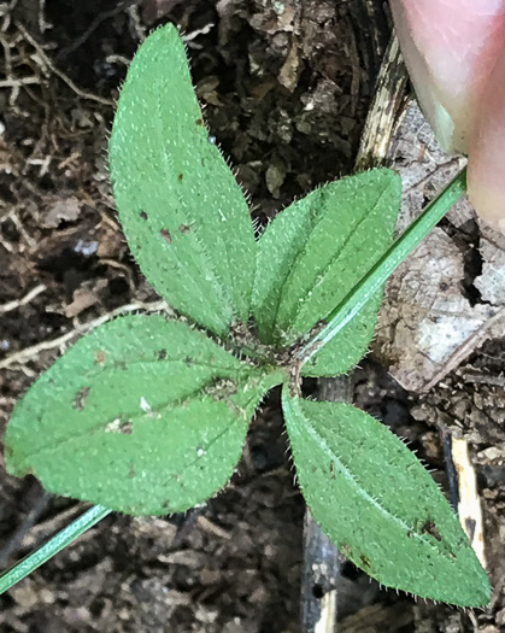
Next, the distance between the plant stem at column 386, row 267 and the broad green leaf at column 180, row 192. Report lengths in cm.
3.1 cm
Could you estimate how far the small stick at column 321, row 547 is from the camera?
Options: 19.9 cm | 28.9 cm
19.9 cm
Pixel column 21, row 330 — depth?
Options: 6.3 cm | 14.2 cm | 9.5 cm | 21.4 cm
21.4 cm
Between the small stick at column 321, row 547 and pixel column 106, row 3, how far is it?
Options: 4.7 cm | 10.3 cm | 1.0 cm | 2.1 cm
10.3 cm
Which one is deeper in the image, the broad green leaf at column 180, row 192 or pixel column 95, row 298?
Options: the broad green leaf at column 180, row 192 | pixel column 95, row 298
pixel column 95, row 298
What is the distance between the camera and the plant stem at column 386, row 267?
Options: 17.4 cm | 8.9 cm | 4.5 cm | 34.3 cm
17.4 cm
